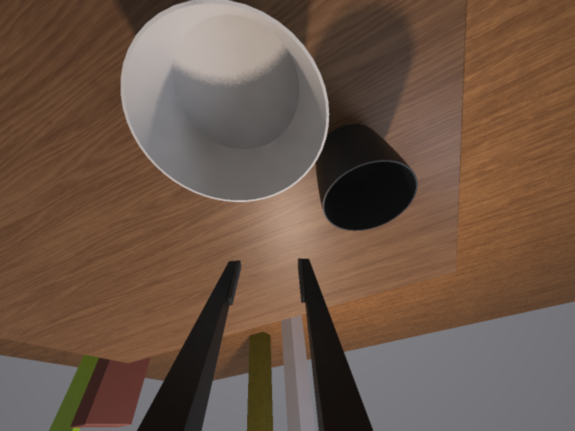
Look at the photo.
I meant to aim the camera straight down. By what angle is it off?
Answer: 46 deg
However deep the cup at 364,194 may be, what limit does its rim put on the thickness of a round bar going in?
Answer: 0.089 m
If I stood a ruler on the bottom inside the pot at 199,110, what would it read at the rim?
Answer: 0.074 m
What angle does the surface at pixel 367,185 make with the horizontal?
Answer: 84 deg
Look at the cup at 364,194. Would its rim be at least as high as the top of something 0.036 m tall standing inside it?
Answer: Yes
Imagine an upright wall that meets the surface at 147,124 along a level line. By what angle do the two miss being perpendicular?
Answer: 82 deg
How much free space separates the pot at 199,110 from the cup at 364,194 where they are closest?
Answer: 0.024 m
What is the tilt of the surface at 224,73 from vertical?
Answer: 90 deg
